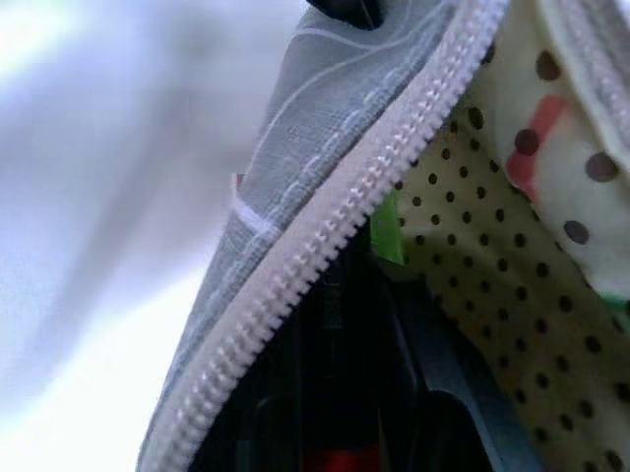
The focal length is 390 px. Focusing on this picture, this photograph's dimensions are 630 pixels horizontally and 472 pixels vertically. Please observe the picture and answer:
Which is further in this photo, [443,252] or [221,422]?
[443,252]

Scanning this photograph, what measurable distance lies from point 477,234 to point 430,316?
3.6 cm

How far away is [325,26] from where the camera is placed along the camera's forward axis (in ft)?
0.28

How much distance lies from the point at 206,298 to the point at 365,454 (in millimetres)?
40

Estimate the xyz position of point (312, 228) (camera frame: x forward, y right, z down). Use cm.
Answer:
(6.0, 0.0, -0.1)

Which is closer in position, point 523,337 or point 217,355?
point 217,355

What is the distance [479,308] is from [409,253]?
2.4 centimetres

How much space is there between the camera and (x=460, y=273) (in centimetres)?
9.5

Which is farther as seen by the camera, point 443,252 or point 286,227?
point 443,252

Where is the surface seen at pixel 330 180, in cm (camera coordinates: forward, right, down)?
(5.6, 0.3, -0.8)

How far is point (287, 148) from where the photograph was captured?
0.227 feet

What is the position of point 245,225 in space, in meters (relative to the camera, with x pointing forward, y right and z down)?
(0.061, -0.010, -0.002)

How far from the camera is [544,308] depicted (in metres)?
0.08

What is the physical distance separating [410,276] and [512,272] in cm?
2.8

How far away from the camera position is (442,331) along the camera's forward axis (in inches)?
2.41

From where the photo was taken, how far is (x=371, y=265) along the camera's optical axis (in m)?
0.07

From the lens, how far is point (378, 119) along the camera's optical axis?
0.180ft

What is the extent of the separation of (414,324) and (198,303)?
0.04m

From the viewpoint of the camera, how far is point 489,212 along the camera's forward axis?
0.09 m

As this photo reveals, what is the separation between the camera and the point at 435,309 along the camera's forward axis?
64 mm
